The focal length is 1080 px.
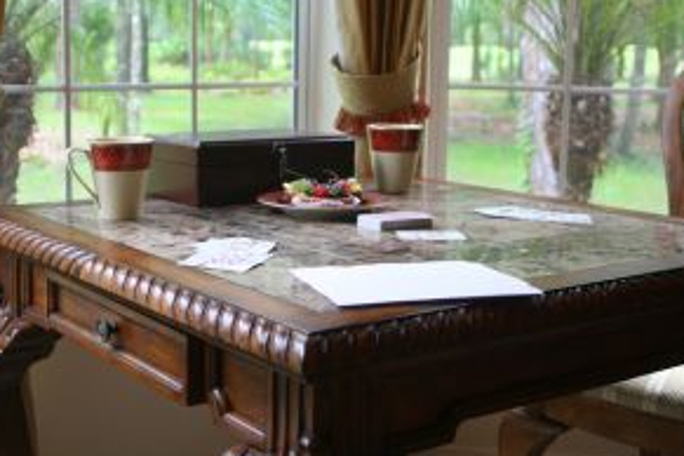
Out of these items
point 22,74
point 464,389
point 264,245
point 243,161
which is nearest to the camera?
point 464,389

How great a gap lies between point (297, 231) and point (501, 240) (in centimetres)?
30

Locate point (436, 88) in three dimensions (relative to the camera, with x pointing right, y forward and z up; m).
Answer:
(0.23, 2.73, 0.35)

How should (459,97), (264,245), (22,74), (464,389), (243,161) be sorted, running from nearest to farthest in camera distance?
1. (464,389)
2. (264,245)
3. (243,161)
4. (22,74)
5. (459,97)

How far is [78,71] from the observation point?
2.32m

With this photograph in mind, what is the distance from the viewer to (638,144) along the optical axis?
2729 mm

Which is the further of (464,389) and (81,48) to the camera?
(81,48)

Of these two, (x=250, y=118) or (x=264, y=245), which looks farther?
(x=250, y=118)

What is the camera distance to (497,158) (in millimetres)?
2780

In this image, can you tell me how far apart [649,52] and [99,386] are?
5.03 ft

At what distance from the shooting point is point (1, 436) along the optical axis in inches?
70.8

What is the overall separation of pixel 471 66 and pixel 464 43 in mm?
62

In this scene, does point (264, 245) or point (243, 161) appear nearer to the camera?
point (264, 245)

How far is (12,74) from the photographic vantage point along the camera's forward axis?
223 centimetres

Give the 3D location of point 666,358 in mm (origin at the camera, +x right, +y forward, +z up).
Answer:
(425, 1464, -171)

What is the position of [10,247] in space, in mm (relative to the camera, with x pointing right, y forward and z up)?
(-499, 1593, -30)

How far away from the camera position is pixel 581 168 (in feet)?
9.03

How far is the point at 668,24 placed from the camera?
2.67m

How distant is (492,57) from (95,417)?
1.31 m

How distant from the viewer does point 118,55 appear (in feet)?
7.79

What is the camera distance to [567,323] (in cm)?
127

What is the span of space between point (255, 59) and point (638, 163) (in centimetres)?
99

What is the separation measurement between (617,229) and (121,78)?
1189 mm
